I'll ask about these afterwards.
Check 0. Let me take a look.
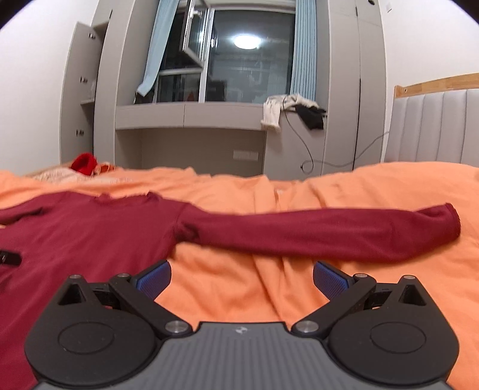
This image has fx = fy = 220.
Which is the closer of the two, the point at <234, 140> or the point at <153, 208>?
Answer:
The point at <153, 208>.
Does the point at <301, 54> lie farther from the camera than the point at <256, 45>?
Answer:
No.
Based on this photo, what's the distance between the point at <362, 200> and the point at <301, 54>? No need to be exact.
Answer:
2.2 m.
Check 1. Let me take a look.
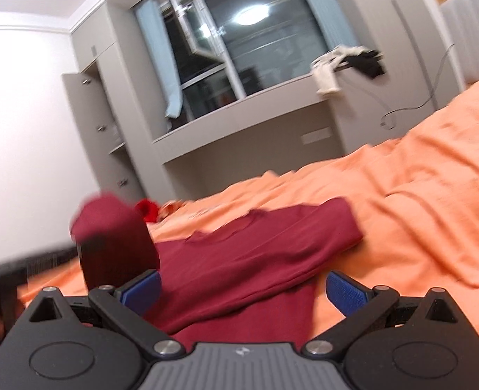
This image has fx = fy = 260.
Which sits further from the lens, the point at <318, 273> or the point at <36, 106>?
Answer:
The point at <36, 106>.
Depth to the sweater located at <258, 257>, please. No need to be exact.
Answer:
0.3 m.
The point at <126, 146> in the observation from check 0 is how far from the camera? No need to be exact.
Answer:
1.9 m.
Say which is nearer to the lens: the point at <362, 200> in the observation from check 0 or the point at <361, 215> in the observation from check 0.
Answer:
The point at <361, 215> in the observation from check 0.
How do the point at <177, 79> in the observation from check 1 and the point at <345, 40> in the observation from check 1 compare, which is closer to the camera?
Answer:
The point at <345, 40> in the observation from check 1.
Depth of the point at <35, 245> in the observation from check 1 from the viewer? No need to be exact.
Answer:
1.4 m.
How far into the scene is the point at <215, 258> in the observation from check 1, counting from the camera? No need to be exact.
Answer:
0.4 m.
